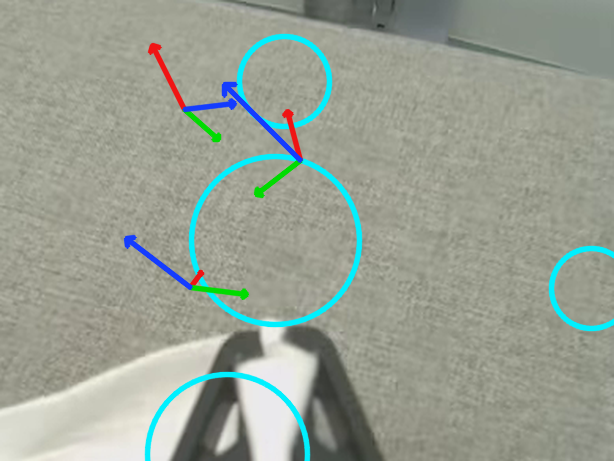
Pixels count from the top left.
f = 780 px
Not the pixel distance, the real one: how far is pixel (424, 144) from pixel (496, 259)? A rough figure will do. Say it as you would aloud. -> forty-one millimetres
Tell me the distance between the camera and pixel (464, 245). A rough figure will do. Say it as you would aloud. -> two hundred seven millimetres
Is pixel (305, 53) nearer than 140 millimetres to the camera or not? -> no
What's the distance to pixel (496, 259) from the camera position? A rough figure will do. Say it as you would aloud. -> two hundred five millimetres
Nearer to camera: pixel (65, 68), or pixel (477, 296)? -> pixel (477, 296)
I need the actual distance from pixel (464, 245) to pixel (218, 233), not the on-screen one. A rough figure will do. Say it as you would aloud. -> sixty-four millimetres
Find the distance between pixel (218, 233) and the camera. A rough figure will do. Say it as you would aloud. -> two hundred five millimetres
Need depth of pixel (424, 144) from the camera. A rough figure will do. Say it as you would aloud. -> two hundred twenty-six millimetres
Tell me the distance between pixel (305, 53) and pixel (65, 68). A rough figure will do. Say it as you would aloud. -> seventy-three millimetres
